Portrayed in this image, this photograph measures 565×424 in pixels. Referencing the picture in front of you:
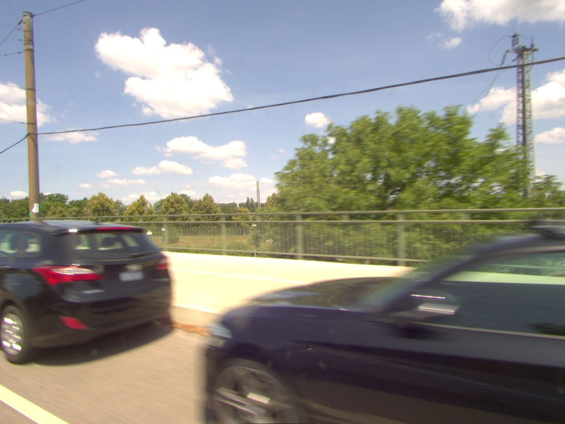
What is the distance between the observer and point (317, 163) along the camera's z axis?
39.8 ft

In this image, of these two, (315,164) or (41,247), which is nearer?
(41,247)

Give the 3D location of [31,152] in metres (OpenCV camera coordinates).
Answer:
(-12.92, -2.96, 17.53)

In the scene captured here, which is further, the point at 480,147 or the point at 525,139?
the point at 525,139

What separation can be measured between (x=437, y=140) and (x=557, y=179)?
18.9 ft

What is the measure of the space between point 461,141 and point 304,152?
5.48m

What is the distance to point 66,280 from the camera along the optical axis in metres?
3.51

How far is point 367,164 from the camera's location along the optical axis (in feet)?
32.6

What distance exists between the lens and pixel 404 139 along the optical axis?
1056 centimetres

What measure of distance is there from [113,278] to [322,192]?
281 inches

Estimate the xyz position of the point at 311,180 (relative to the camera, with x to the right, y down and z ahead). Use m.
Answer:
(0.97, -1.02, 11.60)

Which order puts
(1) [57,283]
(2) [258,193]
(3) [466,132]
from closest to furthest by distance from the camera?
(1) [57,283] → (3) [466,132] → (2) [258,193]

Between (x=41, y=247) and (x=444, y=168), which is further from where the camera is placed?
(x=444, y=168)

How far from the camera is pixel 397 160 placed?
10.8 metres

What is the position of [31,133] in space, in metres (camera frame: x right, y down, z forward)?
(-12.90, -3.89, 17.53)

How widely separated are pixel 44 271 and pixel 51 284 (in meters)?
0.16

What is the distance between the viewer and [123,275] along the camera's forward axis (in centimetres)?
386

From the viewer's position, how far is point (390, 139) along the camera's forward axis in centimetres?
1131

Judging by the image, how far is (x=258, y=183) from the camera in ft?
256

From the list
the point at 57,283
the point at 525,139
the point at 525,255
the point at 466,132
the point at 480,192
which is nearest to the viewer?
the point at 525,255

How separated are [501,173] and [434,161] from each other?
255cm

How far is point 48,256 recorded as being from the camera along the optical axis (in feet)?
11.6

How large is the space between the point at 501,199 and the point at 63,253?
12049 millimetres
